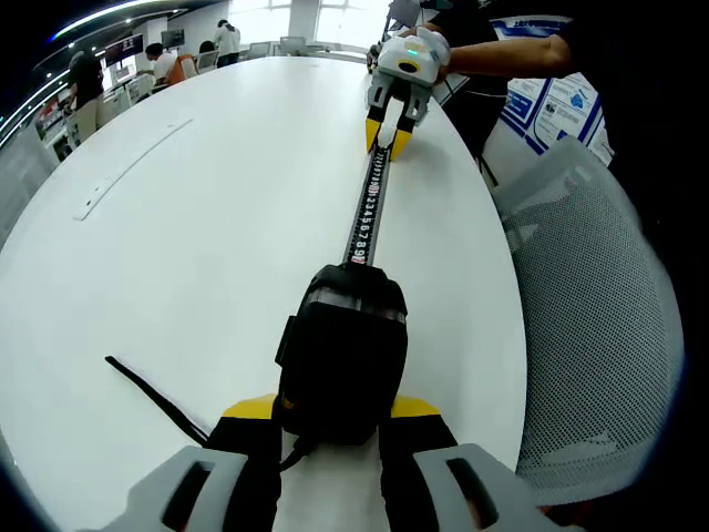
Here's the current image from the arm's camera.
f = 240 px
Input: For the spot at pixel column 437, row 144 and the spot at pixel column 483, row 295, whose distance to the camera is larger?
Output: the spot at pixel column 437, row 144
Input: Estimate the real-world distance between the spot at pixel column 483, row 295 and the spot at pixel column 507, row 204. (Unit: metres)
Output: 0.223 m
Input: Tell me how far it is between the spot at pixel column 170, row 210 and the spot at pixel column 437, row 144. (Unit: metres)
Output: 0.450 m
